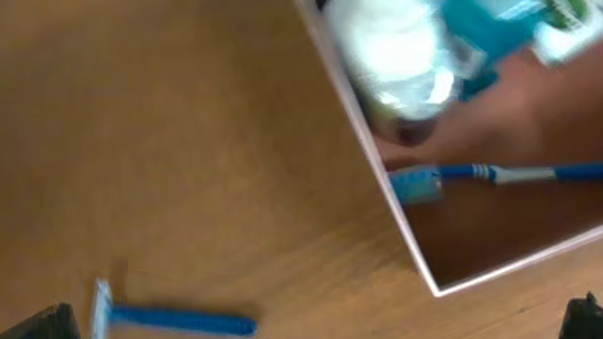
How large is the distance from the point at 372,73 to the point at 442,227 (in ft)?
0.461

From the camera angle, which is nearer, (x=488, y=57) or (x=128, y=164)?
(x=488, y=57)

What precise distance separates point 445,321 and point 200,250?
6.94 inches

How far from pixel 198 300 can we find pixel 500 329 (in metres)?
0.206

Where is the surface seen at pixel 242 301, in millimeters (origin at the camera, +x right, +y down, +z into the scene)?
(-40, 92, 350)

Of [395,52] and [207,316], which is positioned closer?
[395,52]

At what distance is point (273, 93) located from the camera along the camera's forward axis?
1.191 feet

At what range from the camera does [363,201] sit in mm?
343

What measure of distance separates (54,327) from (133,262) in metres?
0.291

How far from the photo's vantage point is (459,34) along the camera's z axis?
0.762 ft

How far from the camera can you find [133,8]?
0.390 metres

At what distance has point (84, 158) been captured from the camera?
383mm

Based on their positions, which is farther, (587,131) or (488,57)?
(587,131)

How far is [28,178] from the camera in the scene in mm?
390

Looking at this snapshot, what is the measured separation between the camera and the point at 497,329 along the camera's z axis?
0.319 meters

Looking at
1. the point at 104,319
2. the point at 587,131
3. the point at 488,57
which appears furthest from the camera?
the point at 104,319

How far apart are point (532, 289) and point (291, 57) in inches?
9.09

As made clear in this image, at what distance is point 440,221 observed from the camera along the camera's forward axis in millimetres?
329

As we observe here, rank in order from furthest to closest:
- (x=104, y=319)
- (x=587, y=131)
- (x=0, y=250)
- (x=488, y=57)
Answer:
1. (x=0, y=250)
2. (x=104, y=319)
3. (x=587, y=131)
4. (x=488, y=57)

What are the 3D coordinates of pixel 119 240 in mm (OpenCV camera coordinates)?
(-133, 52, 371)

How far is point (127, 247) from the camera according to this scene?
369 mm

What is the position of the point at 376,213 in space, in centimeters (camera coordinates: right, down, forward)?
(5.2, 3.0, 34.1)

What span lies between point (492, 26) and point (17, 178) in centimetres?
35.9
